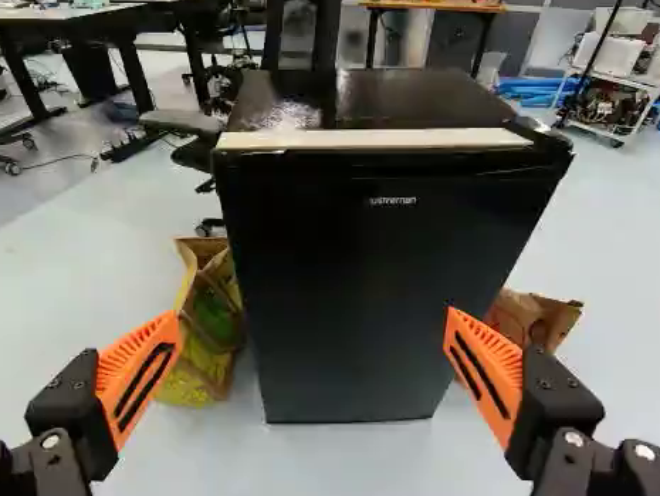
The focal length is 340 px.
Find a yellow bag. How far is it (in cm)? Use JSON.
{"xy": [207, 300], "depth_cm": 100.3}
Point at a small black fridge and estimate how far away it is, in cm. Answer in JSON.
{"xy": [385, 193], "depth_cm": 44.9}
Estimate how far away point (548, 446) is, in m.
0.104
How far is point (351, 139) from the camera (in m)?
0.454
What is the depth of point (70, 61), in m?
2.827
